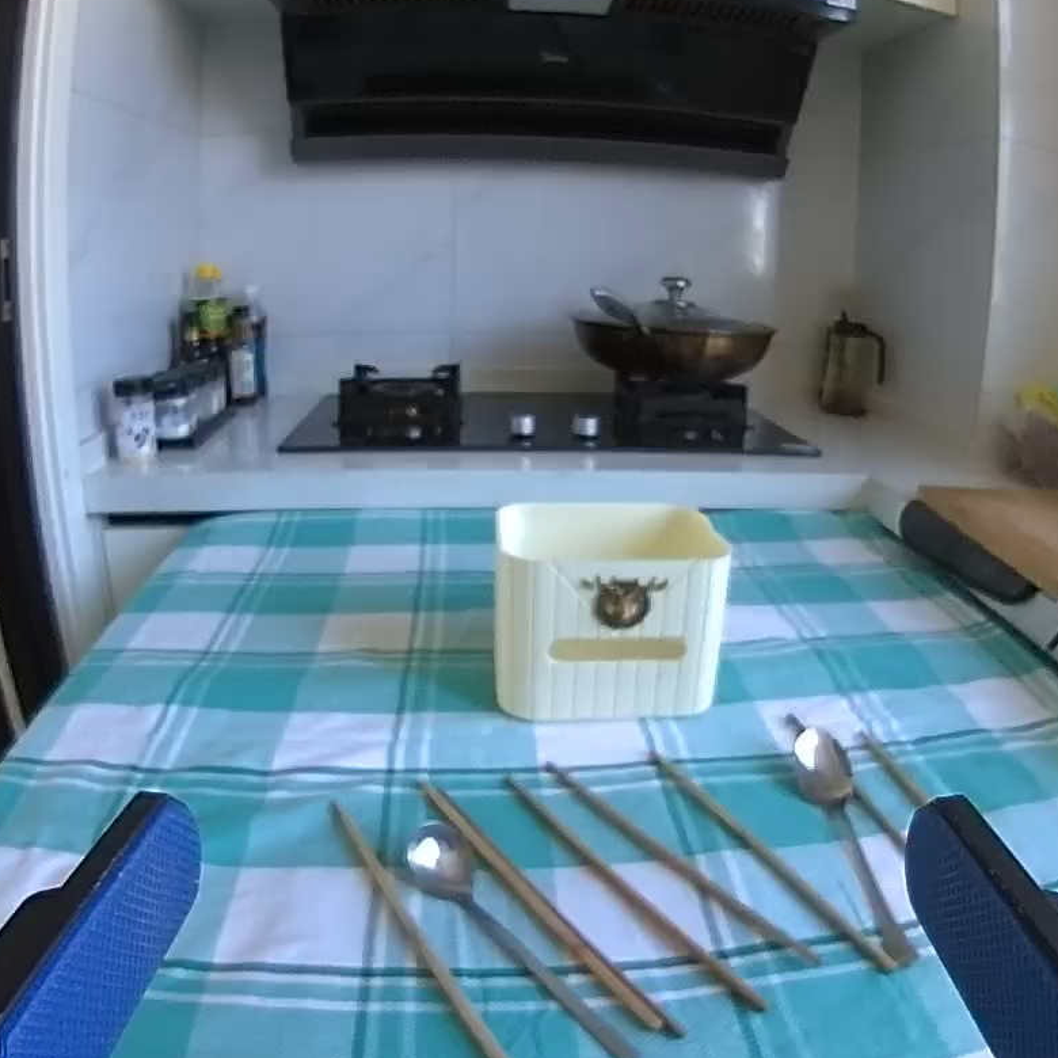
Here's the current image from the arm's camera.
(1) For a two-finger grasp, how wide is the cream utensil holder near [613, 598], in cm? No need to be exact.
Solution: My estimate is 16 cm.
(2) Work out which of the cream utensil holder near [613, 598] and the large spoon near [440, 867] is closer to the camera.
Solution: The large spoon.
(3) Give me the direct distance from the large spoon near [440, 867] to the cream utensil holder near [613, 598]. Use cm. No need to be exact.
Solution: About 22 cm, straight-line.
